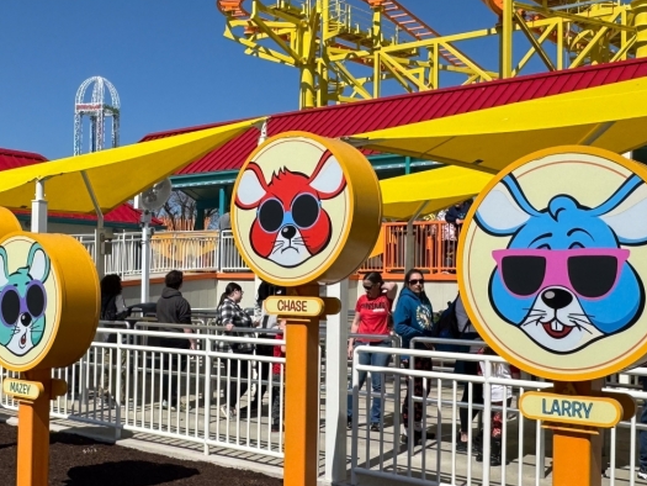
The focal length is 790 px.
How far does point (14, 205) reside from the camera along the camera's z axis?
1052 centimetres

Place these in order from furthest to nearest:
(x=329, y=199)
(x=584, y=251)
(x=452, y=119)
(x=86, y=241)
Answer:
(x=86, y=241)
(x=452, y=119)
(x=329, y=199)
(x=584, y=251)

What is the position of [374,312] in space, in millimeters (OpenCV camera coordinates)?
(585, 820, 9260)

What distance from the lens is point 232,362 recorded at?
27.9 ft

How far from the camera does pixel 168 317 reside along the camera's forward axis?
9.50 m

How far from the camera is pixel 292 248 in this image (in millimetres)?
5049

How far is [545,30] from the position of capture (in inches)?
1129

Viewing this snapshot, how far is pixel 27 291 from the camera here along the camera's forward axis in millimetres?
5625

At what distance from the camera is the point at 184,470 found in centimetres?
676

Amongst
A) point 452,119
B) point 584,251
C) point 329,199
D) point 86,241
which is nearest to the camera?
point 584,251

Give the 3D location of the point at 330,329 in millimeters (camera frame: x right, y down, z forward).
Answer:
(53, 676, 6113)

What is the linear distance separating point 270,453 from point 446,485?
1.78 meters

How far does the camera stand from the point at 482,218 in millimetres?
3677

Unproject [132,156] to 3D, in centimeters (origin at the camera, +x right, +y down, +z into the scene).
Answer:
(-210, -95, 861)

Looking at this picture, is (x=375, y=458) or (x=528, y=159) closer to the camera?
(x=528, y=159)

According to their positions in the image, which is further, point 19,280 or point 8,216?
point 8,216

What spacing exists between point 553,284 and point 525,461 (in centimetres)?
407

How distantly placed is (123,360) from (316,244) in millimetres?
4419

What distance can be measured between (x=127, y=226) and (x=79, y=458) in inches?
655

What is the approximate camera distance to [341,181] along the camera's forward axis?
482 centimetres

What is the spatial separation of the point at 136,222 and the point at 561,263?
21549 millimetres

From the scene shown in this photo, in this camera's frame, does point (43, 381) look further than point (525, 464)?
No

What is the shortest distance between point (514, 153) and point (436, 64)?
27722mm
